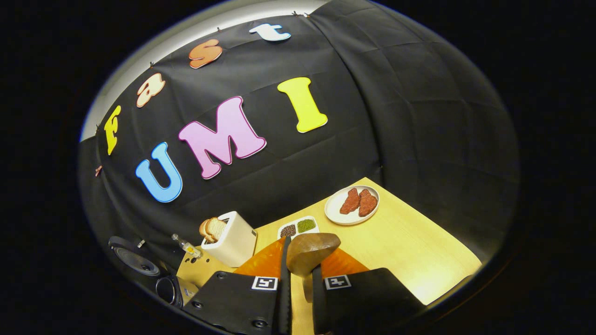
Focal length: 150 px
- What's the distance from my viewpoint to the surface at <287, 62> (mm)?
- 586 millimetres
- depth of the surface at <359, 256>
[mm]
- 316 millimetres
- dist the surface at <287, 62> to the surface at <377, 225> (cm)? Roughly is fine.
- 92 centimetres
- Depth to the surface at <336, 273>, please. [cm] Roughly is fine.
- 7 centimetres
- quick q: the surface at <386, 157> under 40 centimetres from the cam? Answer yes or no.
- no
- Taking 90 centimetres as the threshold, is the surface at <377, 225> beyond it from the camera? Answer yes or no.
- no
